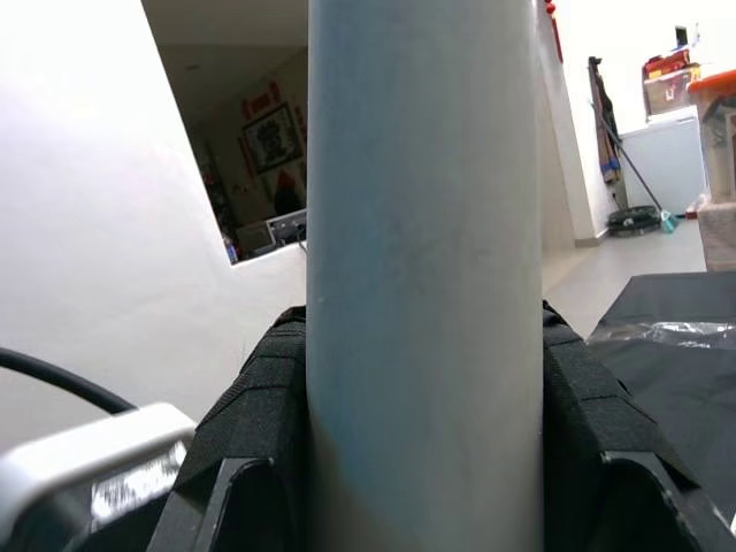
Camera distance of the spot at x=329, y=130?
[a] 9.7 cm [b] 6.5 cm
b
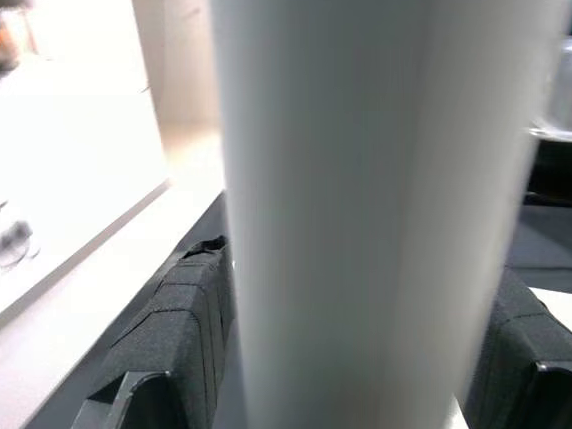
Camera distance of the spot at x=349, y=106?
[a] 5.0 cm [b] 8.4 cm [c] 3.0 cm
a
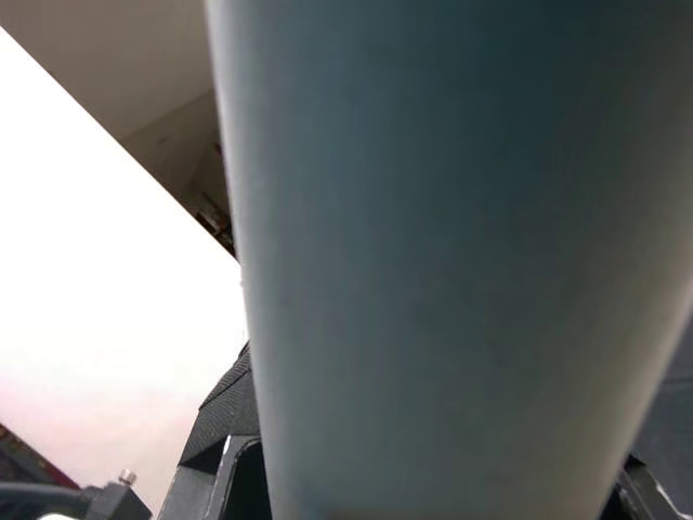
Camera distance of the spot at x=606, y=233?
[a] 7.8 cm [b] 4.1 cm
b
